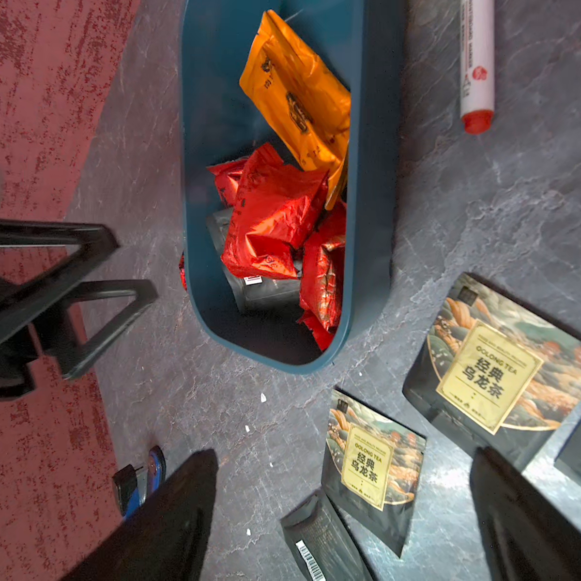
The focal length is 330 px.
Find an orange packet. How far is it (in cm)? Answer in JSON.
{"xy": [288, 83], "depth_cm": 22.6}
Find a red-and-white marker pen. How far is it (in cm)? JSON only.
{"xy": [482, 59], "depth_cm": 16.3}
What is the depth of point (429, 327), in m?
0.210
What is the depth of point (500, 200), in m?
0.178
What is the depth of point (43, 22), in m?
0.404
